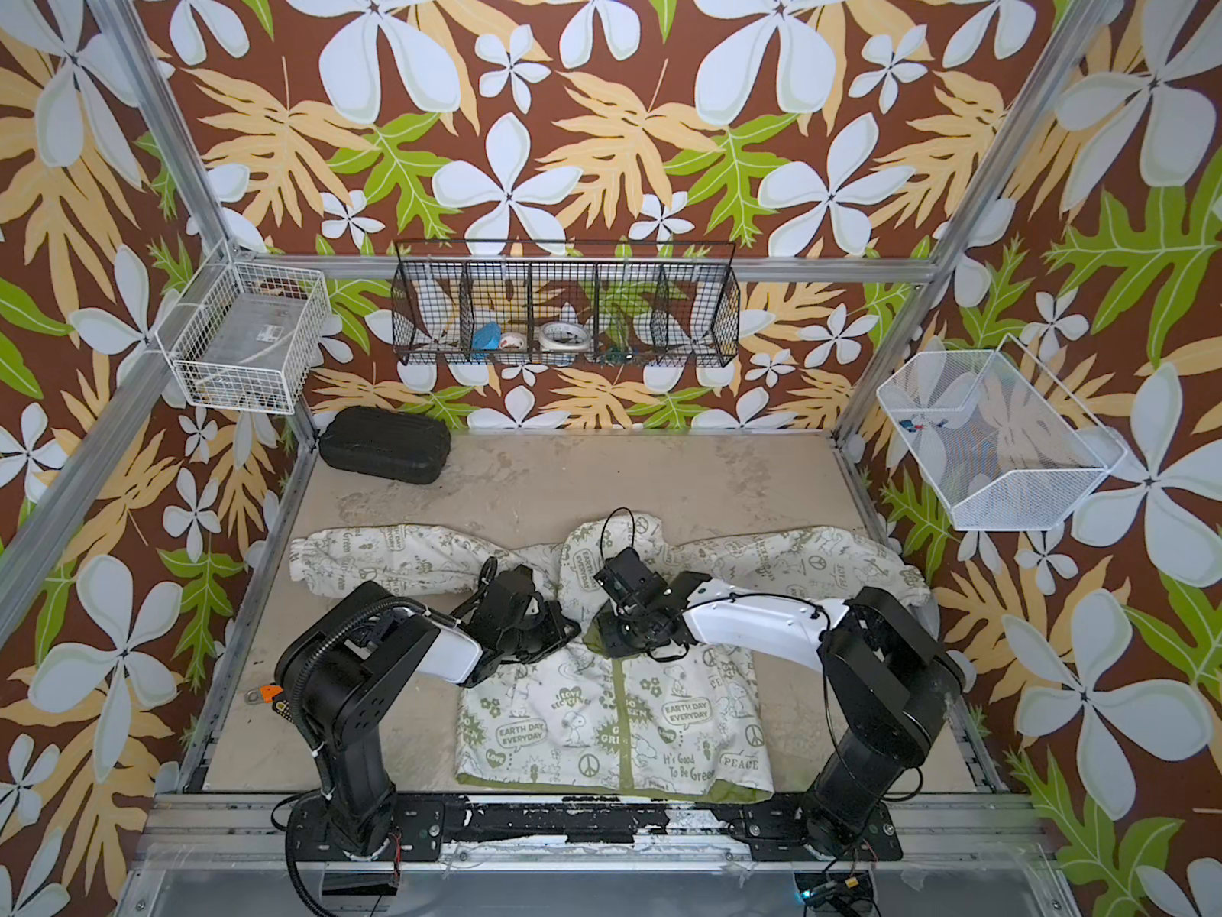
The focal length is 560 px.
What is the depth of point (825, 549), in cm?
104.4
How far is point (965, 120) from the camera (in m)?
0.799
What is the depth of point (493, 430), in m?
1.274
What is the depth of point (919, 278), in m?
0.963
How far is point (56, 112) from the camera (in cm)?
61.8
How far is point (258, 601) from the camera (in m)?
1.027
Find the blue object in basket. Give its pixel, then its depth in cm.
(486, 338), 94.7 cm
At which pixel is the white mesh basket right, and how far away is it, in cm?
(1003, 445), 82.8 cm
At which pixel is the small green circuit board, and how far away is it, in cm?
(827, 892), 75.0 cm
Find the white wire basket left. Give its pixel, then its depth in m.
(249, 335), 0.880 m
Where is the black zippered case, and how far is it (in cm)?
(400, 445), 114.0 cm
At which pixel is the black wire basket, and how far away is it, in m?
(677, 303), 0.994 m
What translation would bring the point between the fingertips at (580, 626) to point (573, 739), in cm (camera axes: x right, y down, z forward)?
-1.6, 14.0, -10.7
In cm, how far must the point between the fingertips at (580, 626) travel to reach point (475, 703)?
20.7
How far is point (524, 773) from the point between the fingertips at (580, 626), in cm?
23.9
